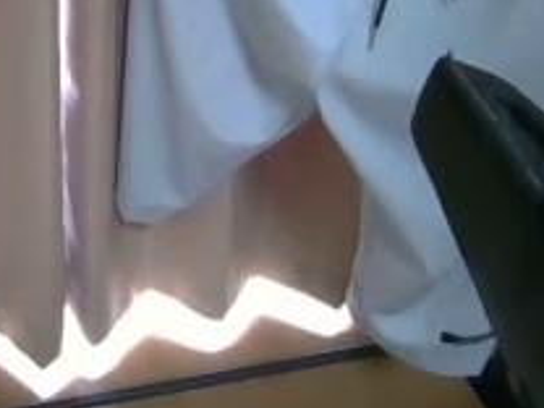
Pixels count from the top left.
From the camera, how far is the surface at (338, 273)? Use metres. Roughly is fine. 1.28 m.
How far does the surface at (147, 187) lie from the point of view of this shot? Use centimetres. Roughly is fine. 103 cm.
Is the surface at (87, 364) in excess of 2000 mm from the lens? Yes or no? No.
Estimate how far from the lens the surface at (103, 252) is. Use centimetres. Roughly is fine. 112 cm.
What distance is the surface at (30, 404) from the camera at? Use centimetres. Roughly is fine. 116 cm.
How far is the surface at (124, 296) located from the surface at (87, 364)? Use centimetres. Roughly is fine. 11 cm.
